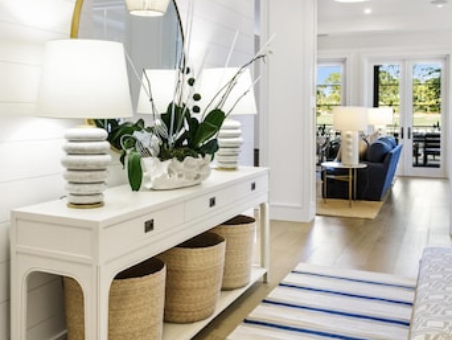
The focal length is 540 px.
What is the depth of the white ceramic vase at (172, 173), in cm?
240.6
